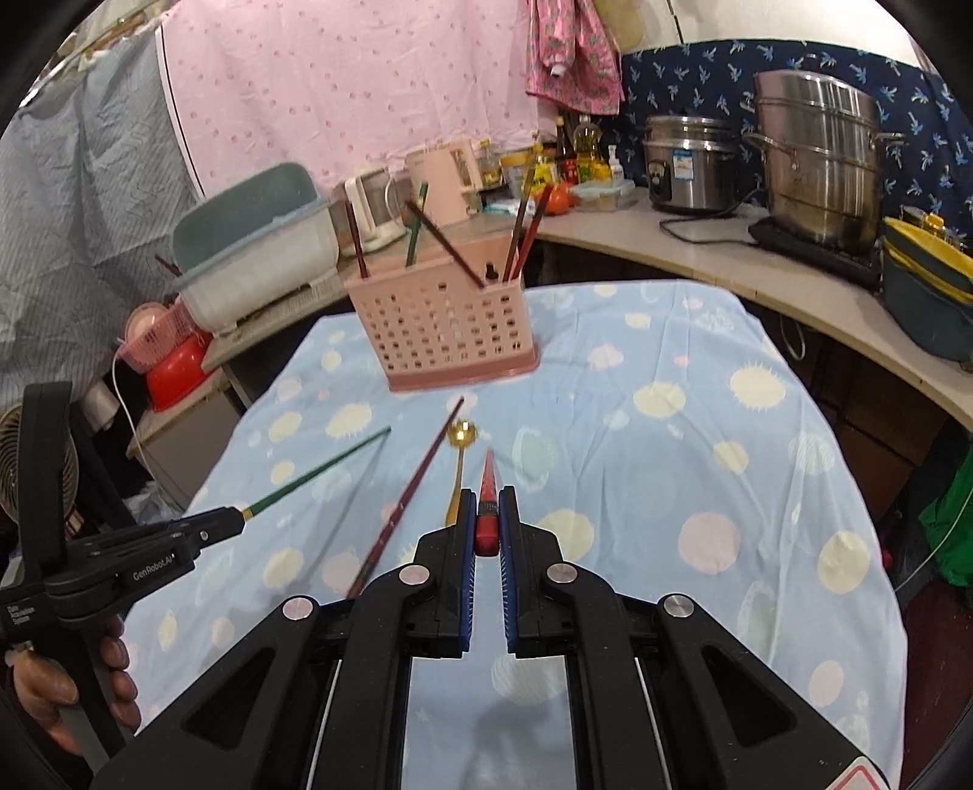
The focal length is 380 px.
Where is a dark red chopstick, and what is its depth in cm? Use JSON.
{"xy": [363, 270], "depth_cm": 41.4}
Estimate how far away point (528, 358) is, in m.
0.417
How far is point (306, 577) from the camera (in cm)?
26.7
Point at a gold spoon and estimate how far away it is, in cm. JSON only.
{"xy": [461, 434], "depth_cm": 35.3}
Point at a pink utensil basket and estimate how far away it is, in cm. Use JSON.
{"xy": [437, 330], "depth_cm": 39.7}
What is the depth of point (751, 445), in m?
0.262
